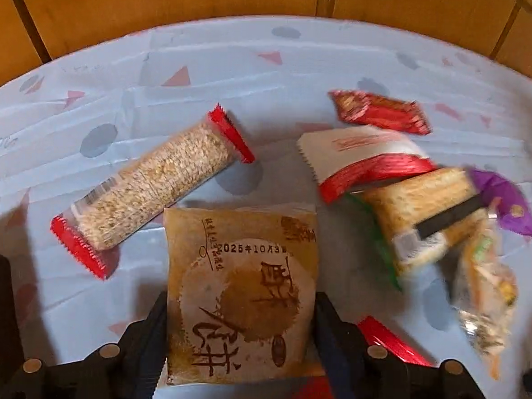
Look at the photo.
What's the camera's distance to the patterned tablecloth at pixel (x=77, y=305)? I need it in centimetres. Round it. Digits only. 13
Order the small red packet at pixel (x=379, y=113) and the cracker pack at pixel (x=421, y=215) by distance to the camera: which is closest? cracker pack
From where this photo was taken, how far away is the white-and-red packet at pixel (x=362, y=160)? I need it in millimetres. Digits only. 142
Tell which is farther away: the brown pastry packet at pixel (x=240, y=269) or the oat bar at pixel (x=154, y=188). oat bar
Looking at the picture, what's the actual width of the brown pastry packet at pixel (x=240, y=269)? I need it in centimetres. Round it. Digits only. 6
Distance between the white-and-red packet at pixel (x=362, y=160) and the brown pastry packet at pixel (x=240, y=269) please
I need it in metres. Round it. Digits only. 0.09
